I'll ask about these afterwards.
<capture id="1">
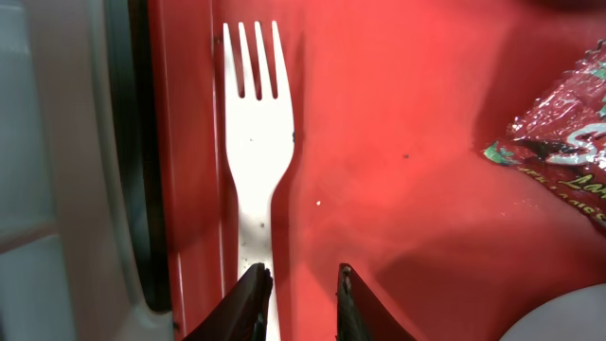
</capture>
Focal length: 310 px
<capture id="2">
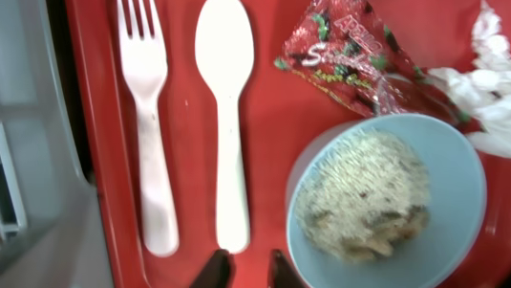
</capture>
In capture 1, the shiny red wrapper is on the right.
